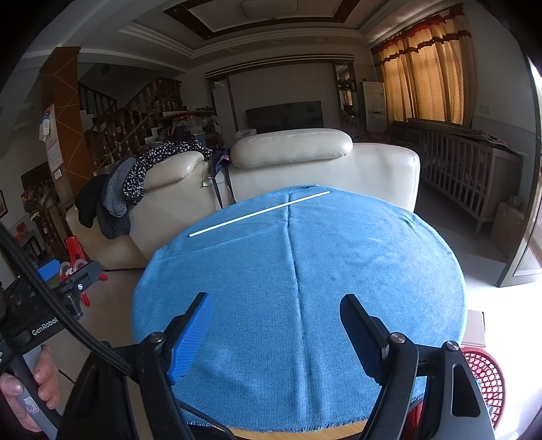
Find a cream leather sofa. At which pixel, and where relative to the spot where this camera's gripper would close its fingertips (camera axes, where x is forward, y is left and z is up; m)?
[305, 158], offset (0.664, -0.122, 0.356)

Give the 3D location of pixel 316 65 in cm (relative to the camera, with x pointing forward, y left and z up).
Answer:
(332.7, -92.2, 377.5)

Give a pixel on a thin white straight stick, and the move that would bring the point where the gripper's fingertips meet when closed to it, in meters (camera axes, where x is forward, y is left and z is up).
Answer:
(258, 212), offset (0.608, 0.056, 0.126)

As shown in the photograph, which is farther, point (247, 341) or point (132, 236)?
point (132, 236)

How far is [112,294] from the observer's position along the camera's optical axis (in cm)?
131.2

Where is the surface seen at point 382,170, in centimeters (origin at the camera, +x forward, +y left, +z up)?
(77.8, -46.4, 29.0)

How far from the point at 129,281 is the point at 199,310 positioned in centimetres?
181.0

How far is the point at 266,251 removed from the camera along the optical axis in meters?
0.533

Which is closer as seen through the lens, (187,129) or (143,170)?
(143,170)

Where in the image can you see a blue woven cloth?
(305,288)

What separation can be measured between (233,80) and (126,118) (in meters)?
2.572

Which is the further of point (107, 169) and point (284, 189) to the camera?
point (107, 169)

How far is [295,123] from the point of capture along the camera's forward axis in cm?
402.5

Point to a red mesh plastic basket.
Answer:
[484, 376]

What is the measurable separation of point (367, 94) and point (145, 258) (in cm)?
473.0

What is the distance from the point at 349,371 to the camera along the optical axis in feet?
0.804

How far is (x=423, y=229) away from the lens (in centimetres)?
50.5

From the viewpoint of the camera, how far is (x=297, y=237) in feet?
1.864

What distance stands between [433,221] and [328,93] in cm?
369.3

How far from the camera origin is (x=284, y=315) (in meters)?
0.359

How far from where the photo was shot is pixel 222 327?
1.143ft
